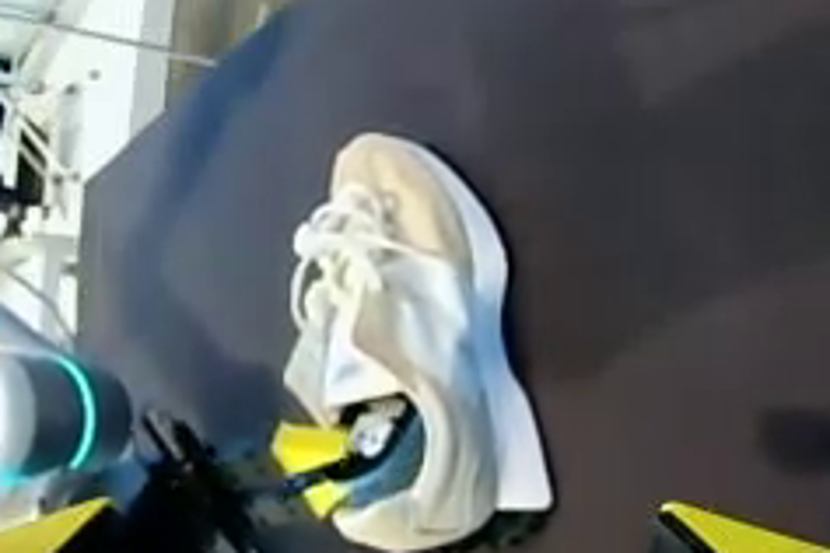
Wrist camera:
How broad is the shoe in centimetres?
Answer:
13.2
